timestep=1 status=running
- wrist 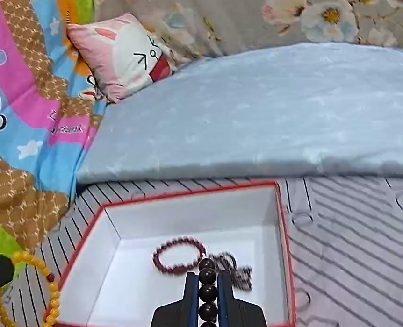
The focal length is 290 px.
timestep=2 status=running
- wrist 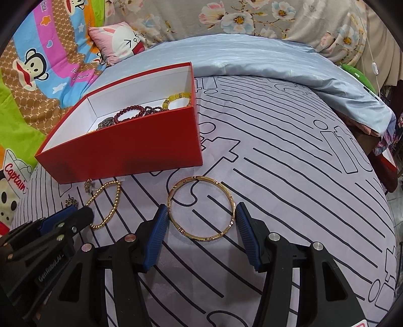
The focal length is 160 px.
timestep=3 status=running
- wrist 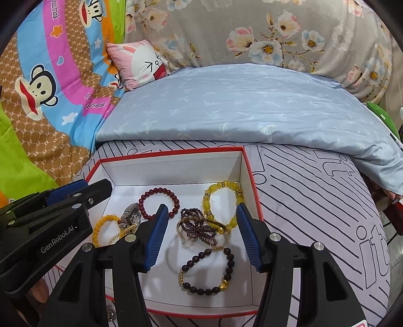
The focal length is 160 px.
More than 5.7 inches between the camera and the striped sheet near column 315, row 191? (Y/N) Y
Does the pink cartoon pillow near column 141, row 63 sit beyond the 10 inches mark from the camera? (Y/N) Y
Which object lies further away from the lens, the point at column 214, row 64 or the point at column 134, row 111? point at column 214, row 64
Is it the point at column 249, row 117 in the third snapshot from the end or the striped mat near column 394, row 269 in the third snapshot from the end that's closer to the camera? striped mat near column 394, row 269 in the third snapshot from the end
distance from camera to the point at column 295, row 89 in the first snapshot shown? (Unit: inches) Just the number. 27.3
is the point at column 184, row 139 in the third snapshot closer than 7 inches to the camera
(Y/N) N
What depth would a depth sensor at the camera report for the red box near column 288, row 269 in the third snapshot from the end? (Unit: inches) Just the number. 8.4
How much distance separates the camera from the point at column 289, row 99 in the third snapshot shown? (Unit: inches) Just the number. 16.1
